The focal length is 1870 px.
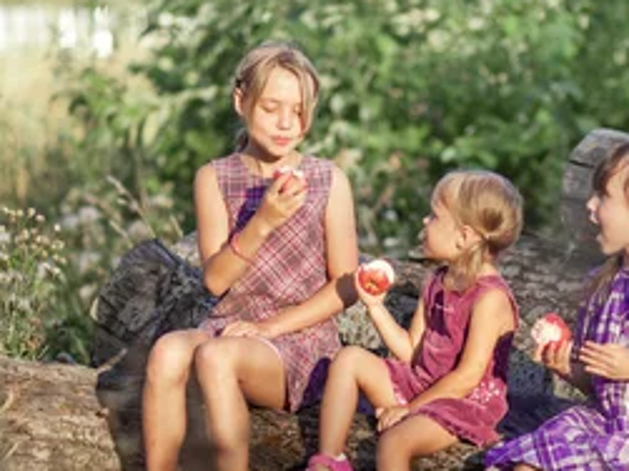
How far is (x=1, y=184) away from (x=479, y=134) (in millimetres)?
2656

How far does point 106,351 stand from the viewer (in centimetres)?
569

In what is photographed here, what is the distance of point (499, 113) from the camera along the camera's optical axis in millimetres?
8310

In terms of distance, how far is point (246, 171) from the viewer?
5023mm

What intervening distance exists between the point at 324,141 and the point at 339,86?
0.28 m

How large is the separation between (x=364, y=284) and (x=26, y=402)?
950 millimetres

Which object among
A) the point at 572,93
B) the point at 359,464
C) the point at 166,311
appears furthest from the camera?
the point at 572,93

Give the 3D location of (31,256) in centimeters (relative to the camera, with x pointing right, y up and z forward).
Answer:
(-94, -7, 623)

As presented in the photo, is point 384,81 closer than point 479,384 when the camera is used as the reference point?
No

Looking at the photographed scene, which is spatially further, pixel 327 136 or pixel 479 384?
pixel 327 136

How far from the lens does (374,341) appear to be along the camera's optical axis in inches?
224

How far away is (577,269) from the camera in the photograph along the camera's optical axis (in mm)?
6150

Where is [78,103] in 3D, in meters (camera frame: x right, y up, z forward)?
(-1.09, 0.61, 8.68)

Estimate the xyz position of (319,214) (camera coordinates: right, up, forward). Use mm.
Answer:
(13, 57, 4982)

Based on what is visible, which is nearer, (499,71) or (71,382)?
(71,382)

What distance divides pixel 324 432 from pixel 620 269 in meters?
0.82

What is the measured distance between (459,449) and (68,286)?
319cm

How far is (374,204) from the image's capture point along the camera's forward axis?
28.3ft

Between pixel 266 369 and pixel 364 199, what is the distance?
12.8 ft

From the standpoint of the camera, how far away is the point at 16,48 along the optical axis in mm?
14113

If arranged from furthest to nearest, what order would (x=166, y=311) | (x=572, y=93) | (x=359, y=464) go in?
1. (x=572, y=93)
2. (x=166, y=311)
3. (x=359, y=464)

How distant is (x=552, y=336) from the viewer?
14.1 ft

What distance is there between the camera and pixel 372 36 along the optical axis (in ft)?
26.5
